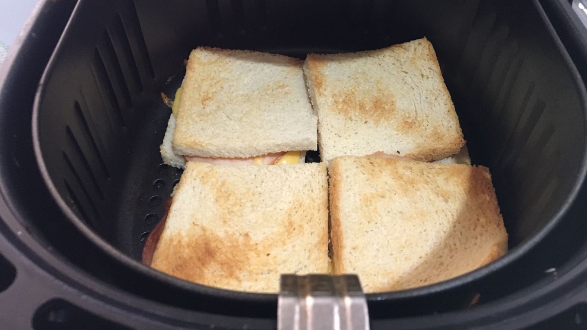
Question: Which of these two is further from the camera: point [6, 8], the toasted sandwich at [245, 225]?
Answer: point [6, 8]

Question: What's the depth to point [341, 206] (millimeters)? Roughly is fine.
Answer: ~351 millimetres

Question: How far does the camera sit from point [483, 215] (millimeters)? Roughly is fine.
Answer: ~347 millimetres

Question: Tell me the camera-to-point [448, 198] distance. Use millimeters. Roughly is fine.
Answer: ~356 millimetres

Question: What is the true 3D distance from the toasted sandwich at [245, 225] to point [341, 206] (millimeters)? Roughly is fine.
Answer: ~55 millimetres

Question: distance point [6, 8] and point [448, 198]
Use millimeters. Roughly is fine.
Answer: ~303 millimetres

